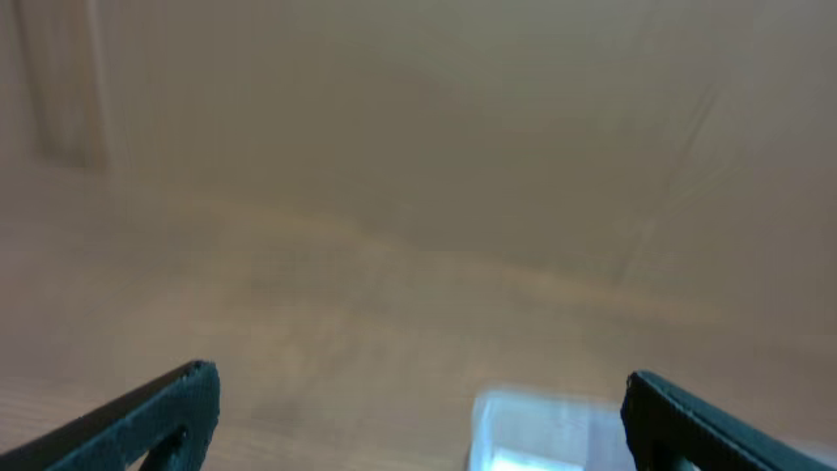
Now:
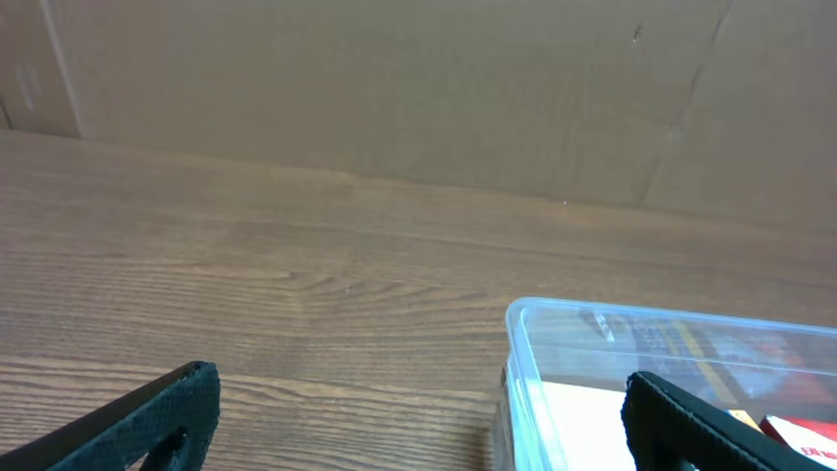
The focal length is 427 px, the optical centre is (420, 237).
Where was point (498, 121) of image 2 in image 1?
[495, 198]
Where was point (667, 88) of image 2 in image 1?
[648, 185]
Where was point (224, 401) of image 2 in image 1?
[231, 451]
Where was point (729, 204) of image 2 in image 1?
[700, 291]
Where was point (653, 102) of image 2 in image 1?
[635, 196]
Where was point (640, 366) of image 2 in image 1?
[590, 455]
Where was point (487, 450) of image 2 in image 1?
out of view
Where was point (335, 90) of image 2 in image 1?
[350, 158]
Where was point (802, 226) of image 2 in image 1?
[766, 317]
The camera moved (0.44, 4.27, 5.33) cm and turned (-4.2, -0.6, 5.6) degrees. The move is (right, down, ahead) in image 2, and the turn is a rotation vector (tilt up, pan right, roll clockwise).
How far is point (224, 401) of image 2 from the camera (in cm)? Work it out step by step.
Match in image 1: (231, 451)
Lens distortion: small
Corrected for the turn = (231, 451) rotated by (4.2, 0.6, -5.6) degrees = (262, 429)
Parallax in x = 262 - 224 = 38 px
Pixels from centre = 262 - 420 = -158 px
Depth = (focal length · move right - pixels from centre · move ahead) / parallax = (427 · 0.44 - (-158) · 5.33) / 38 = (187.88 - (-842.14)) / 38 = 1030.02 / 38 = 27.1 cm
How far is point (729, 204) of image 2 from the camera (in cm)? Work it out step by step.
Match in image 1: (700, 291)
Lens distortion: small
Corrected for the turn = (700, 291) rotated by (4.2, 0.6, -5.6) degrees = (708, 232)
Parallax in y = 232 - 204 = 28 px
Pixels from centre = 232 - 237 = -5 px
Depth = (focal length · move down - pixels from centre · move ahead) / parallax = (427 · 4.27 - (-5) · 5.33) / 28 = (1823.29 - (-26.65)) / 28 = 1849.94 / 28 = 66.1 cm
